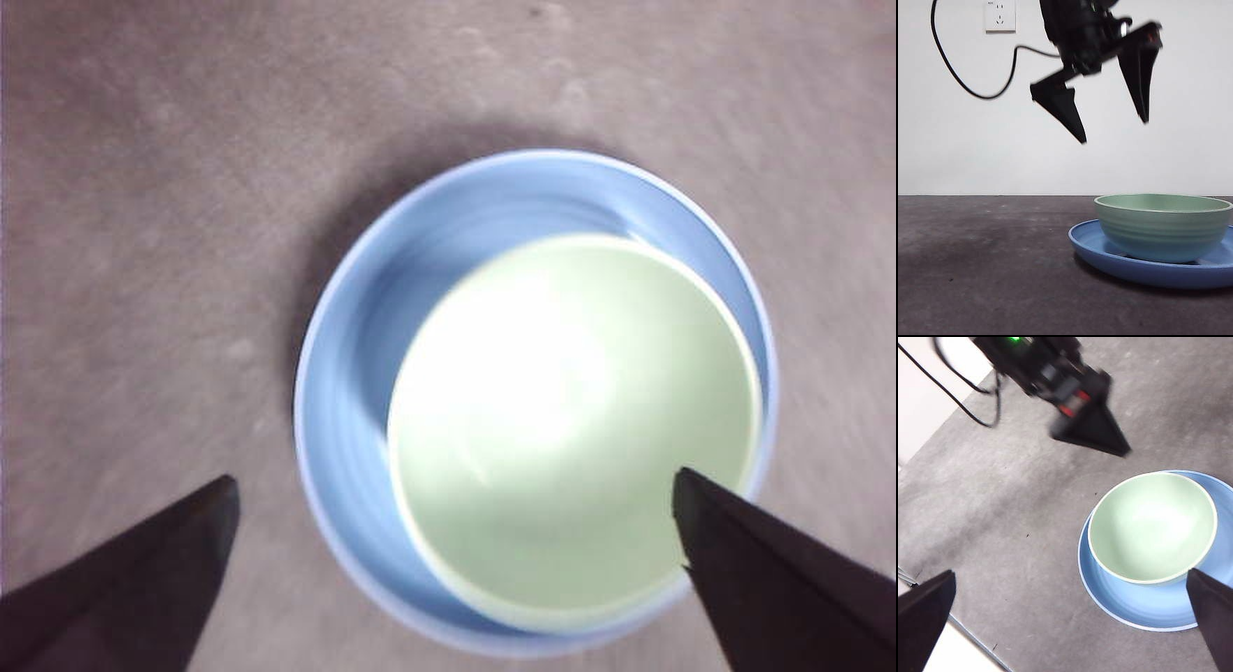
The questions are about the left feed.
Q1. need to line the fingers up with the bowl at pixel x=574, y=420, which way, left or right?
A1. To bring the tool in line with the bowl at pixel x=574, y=420, nudge it right.

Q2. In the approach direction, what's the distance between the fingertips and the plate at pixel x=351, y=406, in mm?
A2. The fingertips would draw level with the plate at pixel x=351, y=406 after a forward move of 117 mm.

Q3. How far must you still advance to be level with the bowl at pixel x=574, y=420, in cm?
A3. The gripper's remaining advance to be level with the bowl at pixel x=574, y=420 is 14.3 cm.

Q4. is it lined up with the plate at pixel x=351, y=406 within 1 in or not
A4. No

